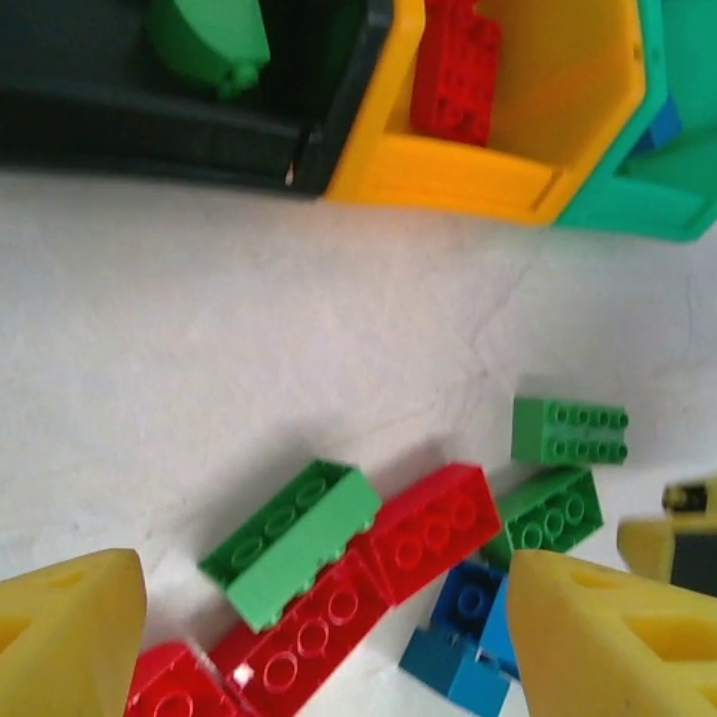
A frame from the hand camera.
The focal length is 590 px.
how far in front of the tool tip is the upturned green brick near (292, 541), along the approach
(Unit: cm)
8.5 centimetres.
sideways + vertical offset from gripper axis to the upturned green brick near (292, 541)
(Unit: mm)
Left by 11 millimetres and down by 71 millimetres.
